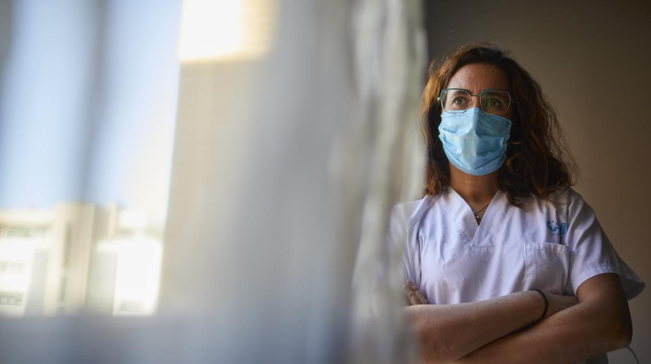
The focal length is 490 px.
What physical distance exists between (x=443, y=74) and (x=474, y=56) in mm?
81

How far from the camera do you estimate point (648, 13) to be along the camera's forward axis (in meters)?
2.17

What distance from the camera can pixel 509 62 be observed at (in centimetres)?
115

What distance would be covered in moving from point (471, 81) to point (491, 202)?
28 cm

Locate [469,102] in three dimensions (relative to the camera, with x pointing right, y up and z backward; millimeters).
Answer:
(319, 175, -1075)

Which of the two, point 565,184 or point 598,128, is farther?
point 598,128

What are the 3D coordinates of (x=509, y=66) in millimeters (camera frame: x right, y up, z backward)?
(434, 272, -1145)

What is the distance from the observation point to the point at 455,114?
1.07 m

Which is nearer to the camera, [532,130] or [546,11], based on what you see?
[532,130]

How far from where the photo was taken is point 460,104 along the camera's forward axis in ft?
3.56

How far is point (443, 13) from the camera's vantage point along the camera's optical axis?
7.80ft

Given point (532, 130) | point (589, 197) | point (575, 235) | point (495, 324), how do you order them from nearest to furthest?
point (495, 324), point (575, 235), point (532, 130), point (589, 197)

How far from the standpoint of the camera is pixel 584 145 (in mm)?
2158

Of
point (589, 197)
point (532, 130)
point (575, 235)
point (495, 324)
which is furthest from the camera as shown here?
point (589, 197)

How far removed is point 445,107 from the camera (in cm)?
111

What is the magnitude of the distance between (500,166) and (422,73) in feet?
2.91

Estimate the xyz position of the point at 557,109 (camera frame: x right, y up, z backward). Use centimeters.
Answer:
(103, 32, -217)

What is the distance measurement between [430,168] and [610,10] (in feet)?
5.58

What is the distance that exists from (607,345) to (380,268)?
0.76m

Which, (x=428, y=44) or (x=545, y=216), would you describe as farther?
(x=428, y=44)

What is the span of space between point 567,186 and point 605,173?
1.34 meters

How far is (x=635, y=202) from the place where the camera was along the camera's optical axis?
2.08m

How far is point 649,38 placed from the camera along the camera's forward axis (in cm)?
215
